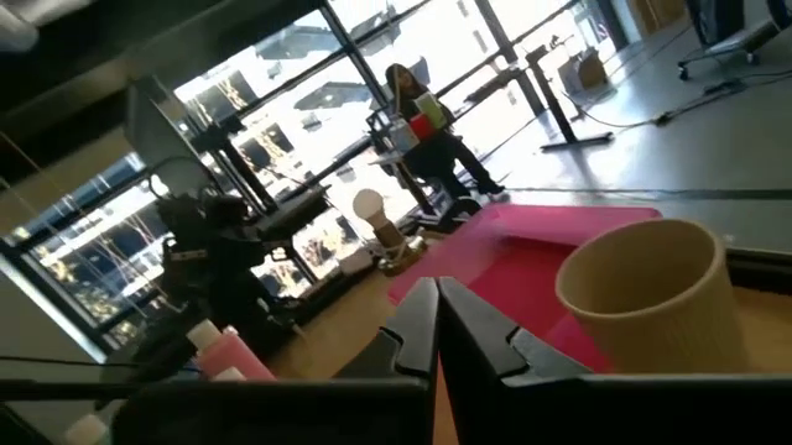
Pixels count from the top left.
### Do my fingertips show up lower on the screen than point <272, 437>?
no

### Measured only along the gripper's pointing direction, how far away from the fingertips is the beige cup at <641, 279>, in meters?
0.124 meters

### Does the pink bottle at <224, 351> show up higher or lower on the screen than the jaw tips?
lower

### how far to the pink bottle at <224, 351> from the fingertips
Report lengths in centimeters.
40.5 centimeters

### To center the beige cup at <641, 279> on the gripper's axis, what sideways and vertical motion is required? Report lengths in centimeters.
13.7 centimeters to the right, 6.5 centimeters down

